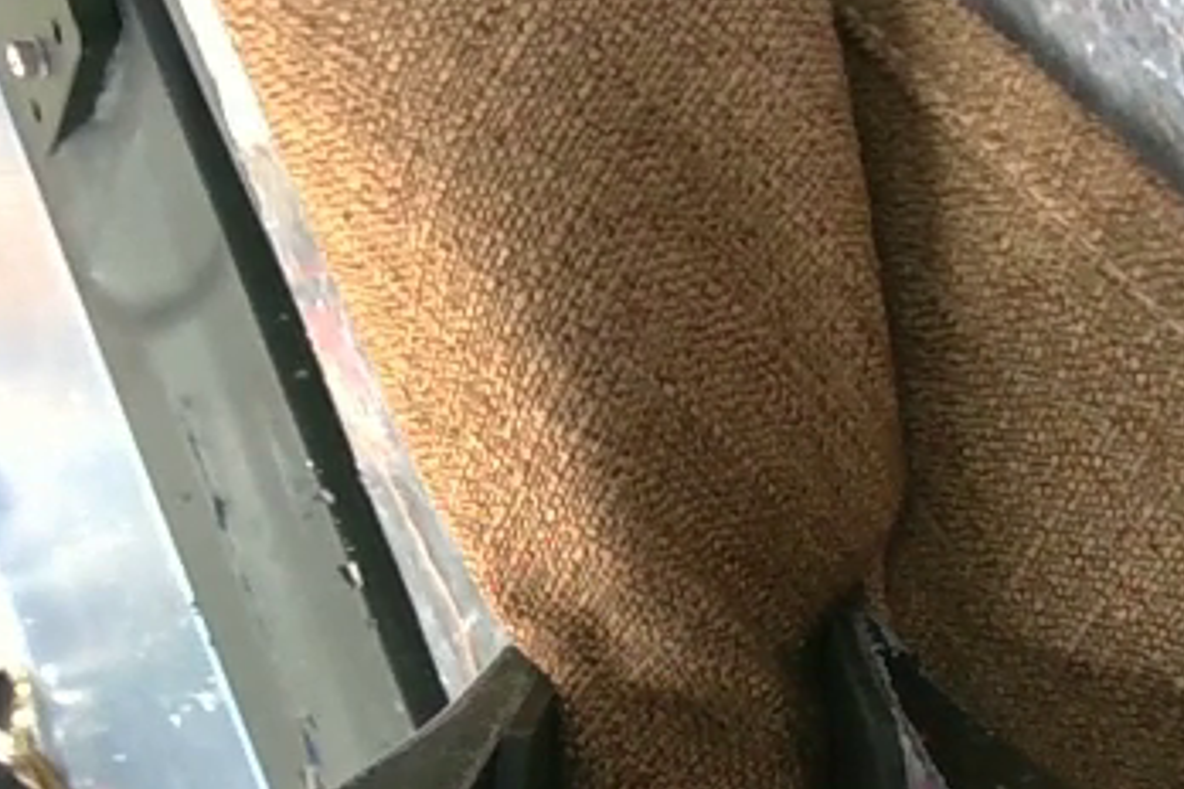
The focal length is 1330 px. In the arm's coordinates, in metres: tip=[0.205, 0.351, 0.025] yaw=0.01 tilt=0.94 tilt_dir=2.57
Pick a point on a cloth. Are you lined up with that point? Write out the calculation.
Cloth: pixel (760, 300)
Going straight down, the gripper lands at: (813, 597)
Error right in the image ≈ 0.014 m, ignoring height (the point only appears left of the landing spot because of the viewpoint)
Error up in the image ≈ 0.044 m
Image right, in the arm's axes = (cos(yaw), sin(yaw)) = (cos(0.01), sin(0.01)) = (1.000, 0.010)
Image up, in the arm's axes = (-sin(yaw), cos(yaw)) = (-0.010, 1.000)
Move = error right × image right + error up × image up = 0.014 × (1.000, 0.010) + 0.044 × (-0.010, 1.000) = (0.014, 0.044) m
Goal = tip + move = (0.205, 0.351) + (0.014, 0.044) = (0.219, 0.395) m
Distance to move = √(0.014² + 0.044²) = 0.046 m
Lined up (within 0.02 m)? 0.046 ≥ 0.02, so no
